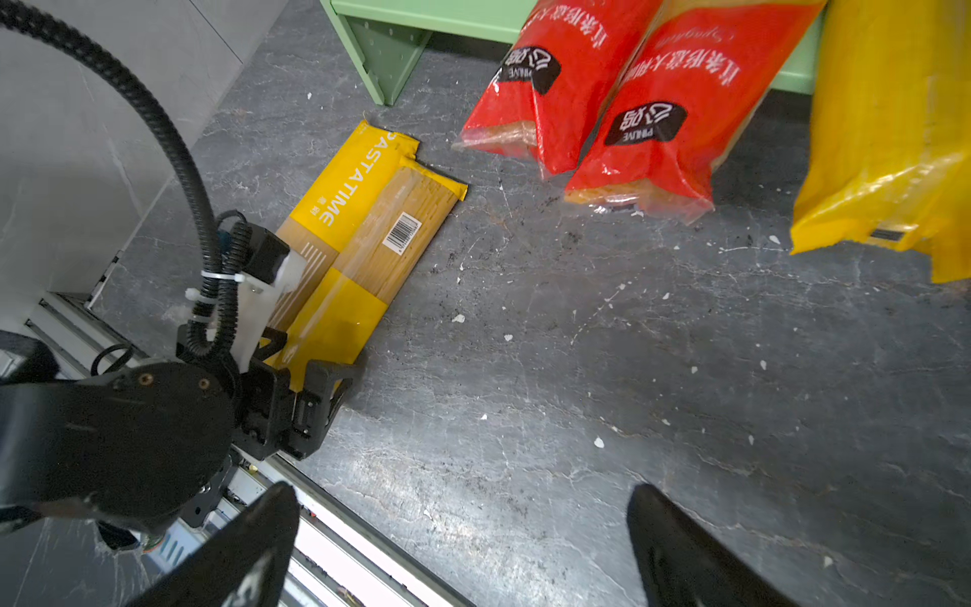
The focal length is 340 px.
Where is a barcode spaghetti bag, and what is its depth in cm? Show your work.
Pixel: (703, 70)
Edge pixels: (630, 65), (744, 127)
Span in pixels = sqrt((744 - 630)^2 + (127 - 65)^2) = 130 px
True span ≈ 6.9 cm
Depth = focal length * true span / span in pixels = 340 * 6.9 / 130 = 18.0 cm
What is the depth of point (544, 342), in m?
0.313
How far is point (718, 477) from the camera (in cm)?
26.0
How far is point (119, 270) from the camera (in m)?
0.461
